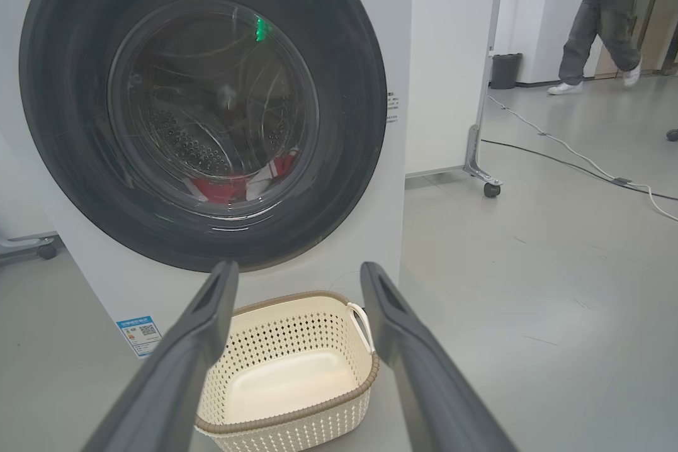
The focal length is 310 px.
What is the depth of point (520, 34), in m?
2.637
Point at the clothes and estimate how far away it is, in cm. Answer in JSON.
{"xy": [241, 184], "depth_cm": 54.5}
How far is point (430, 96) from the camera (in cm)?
103.8
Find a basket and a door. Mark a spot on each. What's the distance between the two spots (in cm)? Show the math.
Basket: at (285, 420), depth ≈ 38.3 cm
Door: at (355, 144), depth ≈ 44.6 cm
Difference in the image plane ≈ 37.8 cm
Depth difference = 44.6 - 38.3 = 6.3 cm
Straight-line distance = √(difference in the image plane² + depth difference²) = √(37.8² + 6.3²) = 38.3 cm
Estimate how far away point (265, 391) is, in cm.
57.0
